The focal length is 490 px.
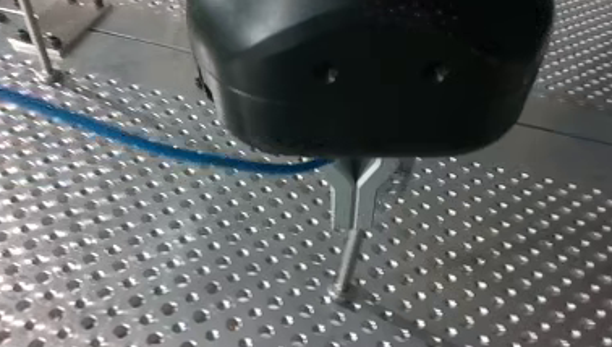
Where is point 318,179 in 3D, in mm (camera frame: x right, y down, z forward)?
(10, 4, 384)

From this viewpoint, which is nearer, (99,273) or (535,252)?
(99,273)

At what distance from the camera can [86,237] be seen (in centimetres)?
32.6

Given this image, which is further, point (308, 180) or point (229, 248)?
point (308, 180)

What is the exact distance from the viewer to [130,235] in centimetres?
33.0

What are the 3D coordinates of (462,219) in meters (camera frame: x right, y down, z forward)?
(0.117, 0.035, 0.368)

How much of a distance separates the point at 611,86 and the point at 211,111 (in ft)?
1.358

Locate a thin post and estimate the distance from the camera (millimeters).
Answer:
(347, 265), 288 millimeters

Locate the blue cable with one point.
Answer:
[130,138]

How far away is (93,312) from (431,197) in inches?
9.80

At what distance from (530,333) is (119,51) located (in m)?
0.418

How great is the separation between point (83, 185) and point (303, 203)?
0.519 ft

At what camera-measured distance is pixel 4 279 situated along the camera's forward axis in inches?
11.79

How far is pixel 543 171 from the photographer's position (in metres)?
0.416

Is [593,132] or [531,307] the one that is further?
[593,132]

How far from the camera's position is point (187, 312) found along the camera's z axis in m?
0.296

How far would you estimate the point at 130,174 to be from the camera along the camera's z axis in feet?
1.206

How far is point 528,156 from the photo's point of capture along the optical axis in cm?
42.7

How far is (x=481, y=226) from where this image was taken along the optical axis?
1.200 ft
